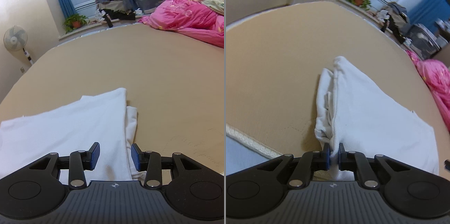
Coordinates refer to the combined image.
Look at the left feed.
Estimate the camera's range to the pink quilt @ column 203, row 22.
51.9 centimeters.
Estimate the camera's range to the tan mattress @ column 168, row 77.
34.9 centimeters.
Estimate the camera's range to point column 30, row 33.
149.8 centimeters.
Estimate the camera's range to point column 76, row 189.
5.4 centimeters.
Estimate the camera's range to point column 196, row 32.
55.9 centimeters.
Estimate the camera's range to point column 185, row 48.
49.4 centimeters.
